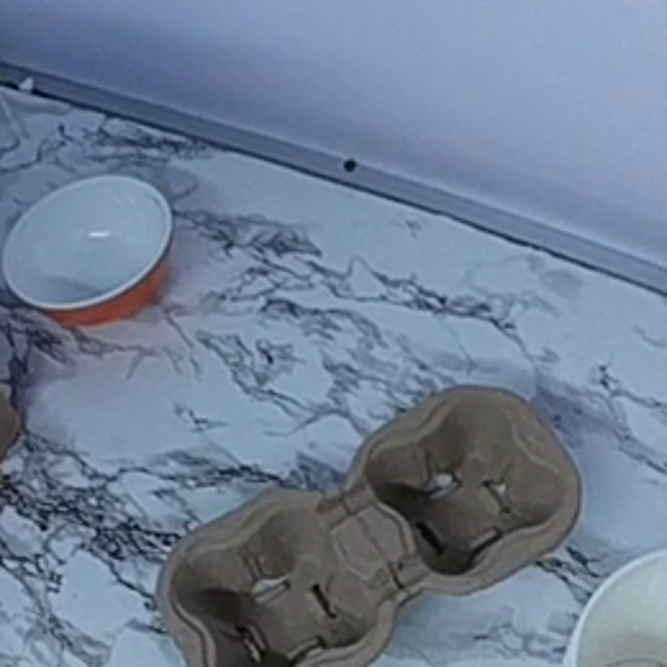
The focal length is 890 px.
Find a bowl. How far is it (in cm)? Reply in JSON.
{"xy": [88, 255], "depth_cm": 61.2}
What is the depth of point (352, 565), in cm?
41.5
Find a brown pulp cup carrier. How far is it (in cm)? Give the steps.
Position in the image: (280, 596)
Edge pixels: (182, 653), (557, 441)
Size in the image = √((557 − 182)² + (653 − 441)²) = 431 px
Actual size ≈ 21.3 cm
Distance = focal length × actual size ÷ size in the image = 890 × 21.3 ÷ 431 = 44.0 cm
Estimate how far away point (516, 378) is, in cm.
51.6
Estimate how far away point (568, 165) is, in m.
0.557
